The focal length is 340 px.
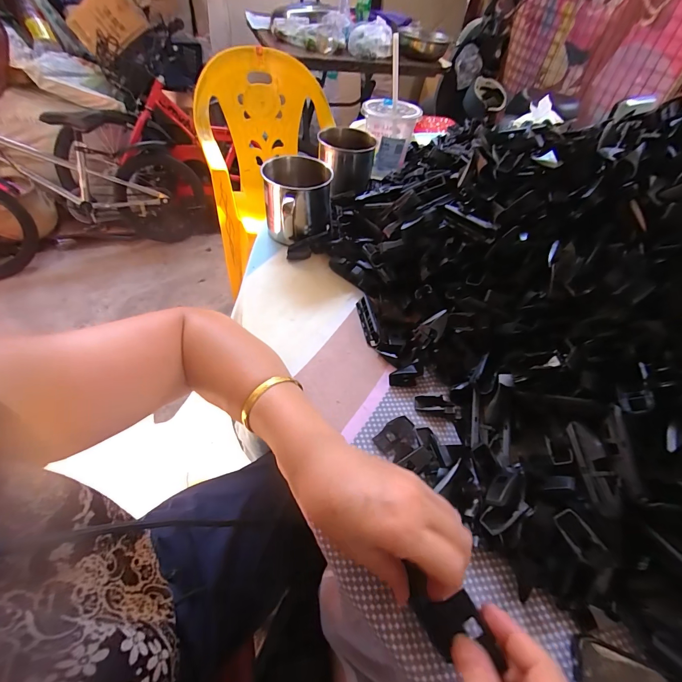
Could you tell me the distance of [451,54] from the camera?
1.703 meters

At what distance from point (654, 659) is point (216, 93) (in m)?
1.553

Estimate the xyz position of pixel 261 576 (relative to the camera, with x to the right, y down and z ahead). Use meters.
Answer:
(-0.111, 0.328, 0.474)

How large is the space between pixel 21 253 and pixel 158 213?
55.0cm

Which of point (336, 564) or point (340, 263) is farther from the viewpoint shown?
point (340, 263)

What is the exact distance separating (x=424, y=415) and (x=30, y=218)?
5.776 feet

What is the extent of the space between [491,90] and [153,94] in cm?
182.9

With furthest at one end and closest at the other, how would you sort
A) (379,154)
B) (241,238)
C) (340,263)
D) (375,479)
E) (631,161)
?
(241,238)
(379,154)
(340,263)
(631,161)
(375,479)

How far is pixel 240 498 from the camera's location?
0.482 metres

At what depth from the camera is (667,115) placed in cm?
32.6

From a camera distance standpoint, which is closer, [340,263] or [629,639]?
[629,639]

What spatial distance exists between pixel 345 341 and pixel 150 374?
0.195 meters

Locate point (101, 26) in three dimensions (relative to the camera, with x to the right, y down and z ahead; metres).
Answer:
(-0.936, -1.230, 1.332)

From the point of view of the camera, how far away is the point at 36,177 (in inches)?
49.45

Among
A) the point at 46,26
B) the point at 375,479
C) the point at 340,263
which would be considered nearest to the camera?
the point at 375,479

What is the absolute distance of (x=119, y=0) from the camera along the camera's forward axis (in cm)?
128.1

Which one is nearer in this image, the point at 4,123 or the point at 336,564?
the point at 336,564

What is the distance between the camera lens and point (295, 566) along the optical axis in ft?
1.649

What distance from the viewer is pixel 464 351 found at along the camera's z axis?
351 mm

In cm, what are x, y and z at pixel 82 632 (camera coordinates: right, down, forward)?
(-15.3, 17.3, 20.2)

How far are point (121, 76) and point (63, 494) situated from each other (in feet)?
5.897

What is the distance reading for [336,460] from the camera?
238mm

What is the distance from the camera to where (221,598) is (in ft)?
1.396
